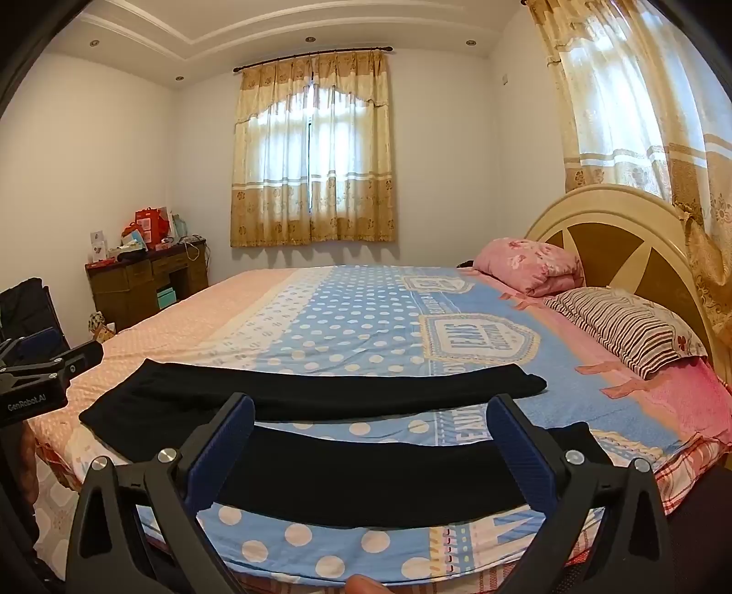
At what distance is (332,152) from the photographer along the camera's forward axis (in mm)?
2133

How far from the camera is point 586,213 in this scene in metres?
1.00

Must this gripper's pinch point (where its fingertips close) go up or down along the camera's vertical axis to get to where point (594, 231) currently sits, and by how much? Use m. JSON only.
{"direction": "up", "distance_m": 0.432}

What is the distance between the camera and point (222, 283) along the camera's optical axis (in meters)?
1.36

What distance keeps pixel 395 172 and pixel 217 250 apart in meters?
1.85

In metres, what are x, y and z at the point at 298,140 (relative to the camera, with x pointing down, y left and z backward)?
(-1.557, 0.614, -2.100)

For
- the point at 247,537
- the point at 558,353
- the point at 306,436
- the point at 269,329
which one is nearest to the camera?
the point at 247,537

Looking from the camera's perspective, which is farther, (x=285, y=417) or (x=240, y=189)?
(x=240, y=189)

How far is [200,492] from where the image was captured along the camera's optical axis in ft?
0.20

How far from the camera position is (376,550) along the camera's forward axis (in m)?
0.22

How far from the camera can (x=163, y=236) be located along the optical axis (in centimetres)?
208.0

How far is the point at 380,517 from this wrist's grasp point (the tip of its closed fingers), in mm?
227

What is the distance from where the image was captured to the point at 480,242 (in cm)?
235.2

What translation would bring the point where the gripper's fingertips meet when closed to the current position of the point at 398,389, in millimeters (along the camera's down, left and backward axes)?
(94, -54, -354)

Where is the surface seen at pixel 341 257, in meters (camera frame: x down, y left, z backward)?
(-0.510, 0.233, -2.477)

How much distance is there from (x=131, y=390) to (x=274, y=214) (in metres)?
2.21

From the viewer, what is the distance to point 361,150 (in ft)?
6.95

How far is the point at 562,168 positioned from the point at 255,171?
7.968ft

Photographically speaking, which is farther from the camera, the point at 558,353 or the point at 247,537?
the point at 558,353

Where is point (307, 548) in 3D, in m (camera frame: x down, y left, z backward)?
(0.252, 0.065, -0.221)

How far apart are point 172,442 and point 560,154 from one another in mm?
2002

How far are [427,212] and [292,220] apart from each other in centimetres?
119.4

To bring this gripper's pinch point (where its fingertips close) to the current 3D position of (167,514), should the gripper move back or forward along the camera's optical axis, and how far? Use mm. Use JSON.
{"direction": "back", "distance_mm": 88}

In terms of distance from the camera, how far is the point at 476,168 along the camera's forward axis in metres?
2.14

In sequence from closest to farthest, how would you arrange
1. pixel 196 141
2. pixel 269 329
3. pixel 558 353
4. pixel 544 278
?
1. pixel 558 353
2. pixel 269 329
3. pixel 544 278
4. pixel 196 141

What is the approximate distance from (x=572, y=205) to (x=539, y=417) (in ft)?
4.33
